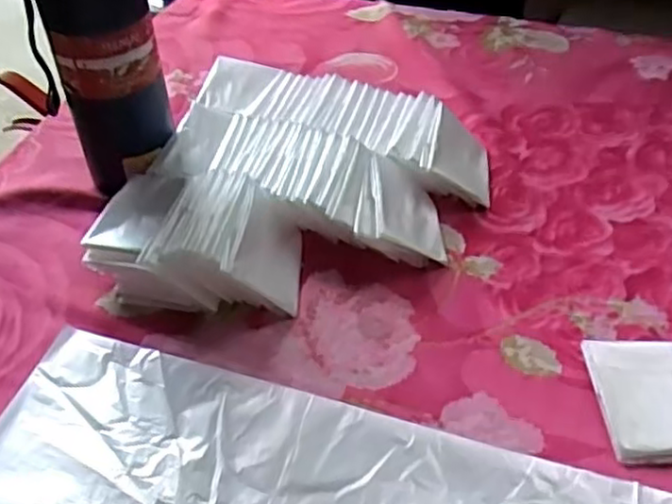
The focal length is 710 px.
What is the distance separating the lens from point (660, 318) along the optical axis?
49.6cm

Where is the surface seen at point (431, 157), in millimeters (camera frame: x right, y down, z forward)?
(76, -75, 567)

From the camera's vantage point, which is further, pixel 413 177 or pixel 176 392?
pixel 413 177

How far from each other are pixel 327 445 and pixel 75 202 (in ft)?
1.029

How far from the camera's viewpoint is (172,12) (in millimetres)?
819

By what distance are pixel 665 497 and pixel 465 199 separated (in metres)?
0.267

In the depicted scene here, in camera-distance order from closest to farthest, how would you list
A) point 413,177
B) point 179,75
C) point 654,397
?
1. point 654,397
2. point 413,177
3. point 179,75

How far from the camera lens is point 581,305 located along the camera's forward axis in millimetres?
507

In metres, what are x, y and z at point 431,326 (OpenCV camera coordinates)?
(0.067, 0.051, 0.495)

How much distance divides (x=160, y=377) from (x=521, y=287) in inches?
10.25

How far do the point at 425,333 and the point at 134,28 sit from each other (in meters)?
0.301

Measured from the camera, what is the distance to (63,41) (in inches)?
19.91

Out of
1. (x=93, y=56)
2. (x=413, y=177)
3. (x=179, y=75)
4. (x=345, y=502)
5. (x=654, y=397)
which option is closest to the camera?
(x=345, y=502)

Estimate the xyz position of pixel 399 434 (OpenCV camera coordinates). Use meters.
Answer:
(0.038, 0.110, 0.430)

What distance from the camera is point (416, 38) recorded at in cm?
76.0

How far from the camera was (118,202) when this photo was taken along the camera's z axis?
0.535m

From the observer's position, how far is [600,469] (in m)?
0.418

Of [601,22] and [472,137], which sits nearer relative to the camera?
[472,137]

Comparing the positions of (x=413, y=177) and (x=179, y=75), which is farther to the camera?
(x=179, y=75)

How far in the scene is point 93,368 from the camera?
46.6 centimetres

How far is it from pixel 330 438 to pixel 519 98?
1.335ft

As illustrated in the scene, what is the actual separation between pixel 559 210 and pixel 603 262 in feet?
0.203

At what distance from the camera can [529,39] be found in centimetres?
76.7
